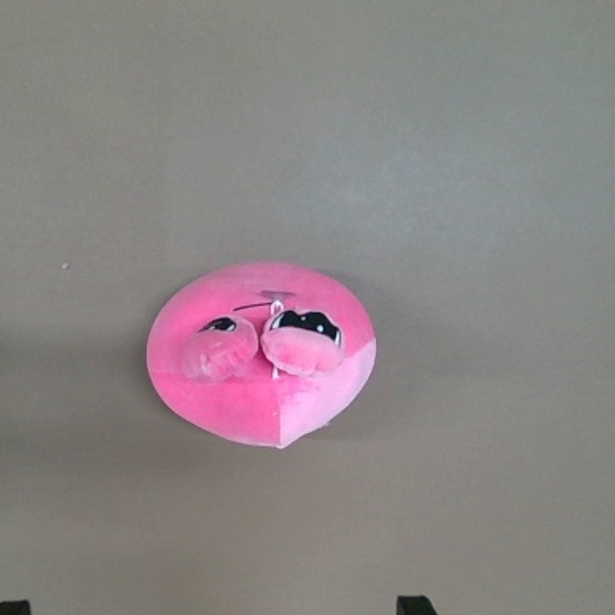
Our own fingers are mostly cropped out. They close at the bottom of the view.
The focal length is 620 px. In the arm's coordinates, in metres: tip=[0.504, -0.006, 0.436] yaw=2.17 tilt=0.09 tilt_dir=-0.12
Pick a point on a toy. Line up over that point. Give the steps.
Toy: at (262, 354)
Where the gripper would land: (263, 392)
Gap right in the picture ≈ 0.000 m
Gap up in the picture ≈ 0.029 m
Picture right, in the arm's axes = (cos(yaw), sin(yaw)) = (cos(2.17), sin(2.17)) = (-0.564, 0.826)
Picture up, in the arm's axes = (-sin(yaw), cos(yaw)) = (-0.826, -0.564)
Move = gap right × picture right + gap up × picture up = 0.000 × (-0.564, 0.826) + 0.029 × (-0.826, -0.564) = (-0.024, -0.016) m
New position = tip + move = (0.504, -0.006) + (-0.024, -0.016) = (0.480, -0.022) m
Length of the move = √((-0.024)² + (-0.016)²) = 0.029 m
Lined up to begin with (within 0.02 m)? 0.029 ≥ 0.02, so no
